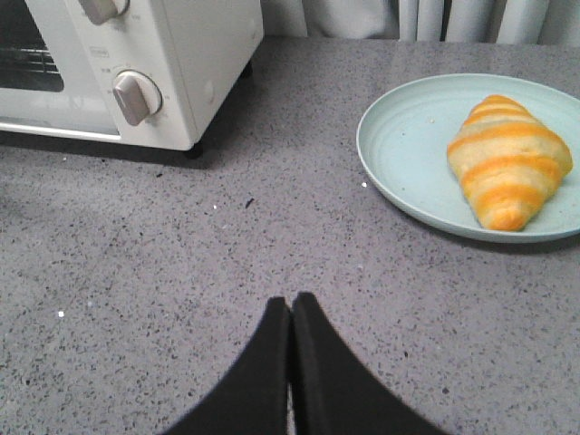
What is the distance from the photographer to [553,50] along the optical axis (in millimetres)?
489

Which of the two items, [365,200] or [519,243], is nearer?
[519,243]

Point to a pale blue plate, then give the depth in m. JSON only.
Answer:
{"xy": [409, 145], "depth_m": 0.386}

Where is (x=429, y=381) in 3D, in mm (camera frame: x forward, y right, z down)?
(247, 75, 95)

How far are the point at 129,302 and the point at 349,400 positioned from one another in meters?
0.256

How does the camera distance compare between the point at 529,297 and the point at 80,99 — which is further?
the point at 80,99

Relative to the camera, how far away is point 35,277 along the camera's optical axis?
12.34 inches

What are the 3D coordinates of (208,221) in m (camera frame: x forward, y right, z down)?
(0.343, -0.065, 0.010)

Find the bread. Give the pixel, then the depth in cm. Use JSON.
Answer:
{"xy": [506, 159], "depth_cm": 30.5}

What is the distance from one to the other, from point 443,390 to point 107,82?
30.8 centimetres

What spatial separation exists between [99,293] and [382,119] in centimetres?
27.0

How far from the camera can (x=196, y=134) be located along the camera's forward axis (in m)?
0.363

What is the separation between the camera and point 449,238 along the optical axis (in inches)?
12.39

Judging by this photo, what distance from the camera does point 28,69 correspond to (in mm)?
357

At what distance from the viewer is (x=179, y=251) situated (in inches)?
12.72

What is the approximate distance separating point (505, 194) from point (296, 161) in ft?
0.549

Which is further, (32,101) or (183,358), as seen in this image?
(32,101)

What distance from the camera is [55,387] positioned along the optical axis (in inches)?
10.09

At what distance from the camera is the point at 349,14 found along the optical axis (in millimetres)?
547
